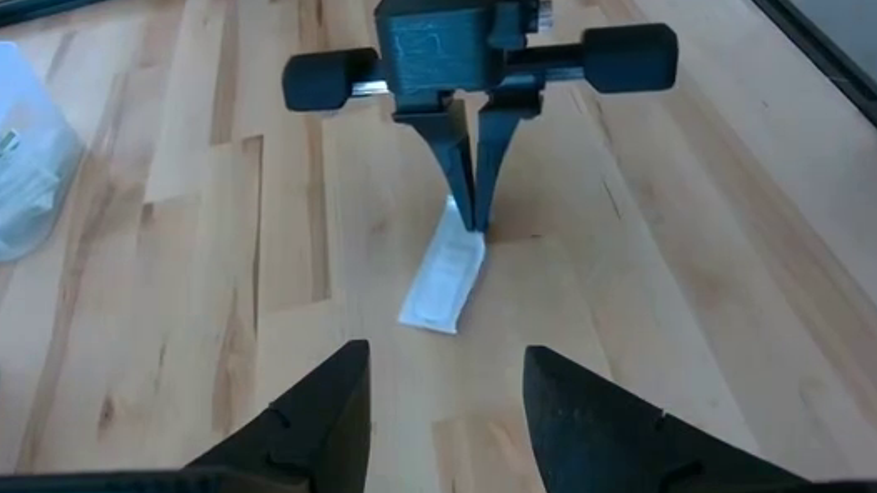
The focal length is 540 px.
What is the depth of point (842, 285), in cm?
25.2
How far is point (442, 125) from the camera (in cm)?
28.0
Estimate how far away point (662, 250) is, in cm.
28.0
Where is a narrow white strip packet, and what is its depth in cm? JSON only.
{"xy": [452, 262], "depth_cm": 30.0}
